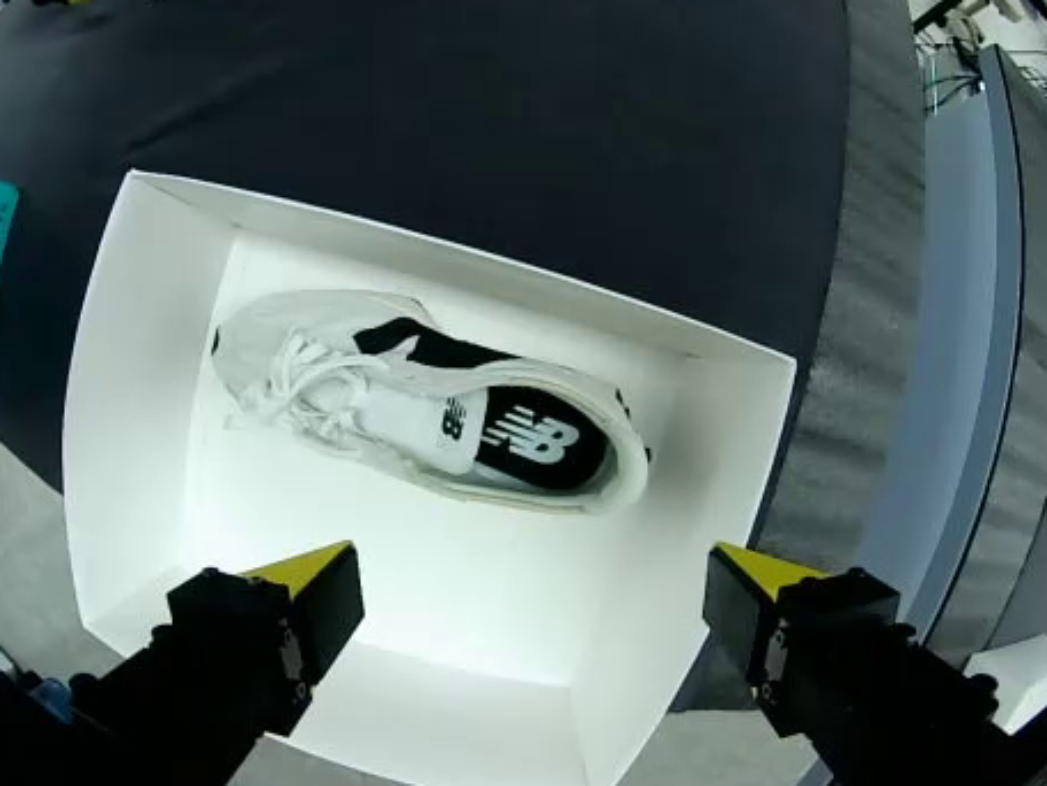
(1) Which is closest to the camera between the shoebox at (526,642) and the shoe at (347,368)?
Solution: The shoe
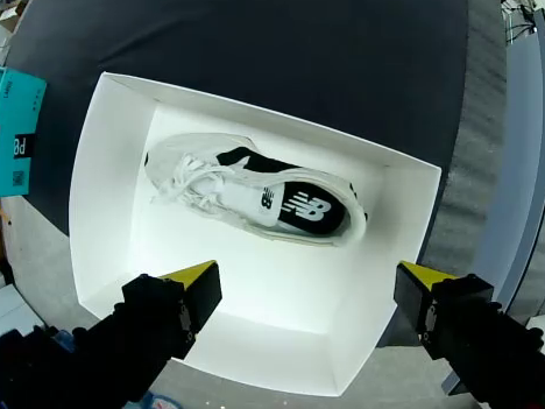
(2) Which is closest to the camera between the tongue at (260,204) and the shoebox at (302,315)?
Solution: The tongue
